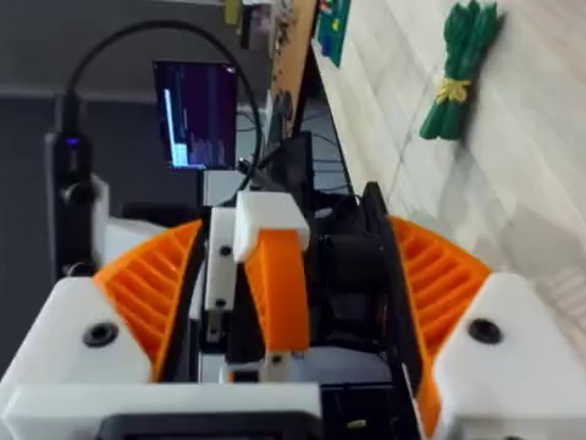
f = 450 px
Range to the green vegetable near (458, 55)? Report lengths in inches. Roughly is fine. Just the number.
13
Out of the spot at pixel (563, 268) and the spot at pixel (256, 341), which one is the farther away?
spot at pixel (256, 341)
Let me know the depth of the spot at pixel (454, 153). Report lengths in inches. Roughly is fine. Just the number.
14
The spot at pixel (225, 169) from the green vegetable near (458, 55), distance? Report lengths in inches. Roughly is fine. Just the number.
84
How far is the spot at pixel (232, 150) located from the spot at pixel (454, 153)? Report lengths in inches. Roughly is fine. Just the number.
79
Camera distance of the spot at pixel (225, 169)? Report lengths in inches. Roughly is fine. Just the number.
94
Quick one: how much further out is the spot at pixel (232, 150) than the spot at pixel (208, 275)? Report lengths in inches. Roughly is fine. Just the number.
79
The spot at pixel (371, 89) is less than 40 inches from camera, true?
Yes
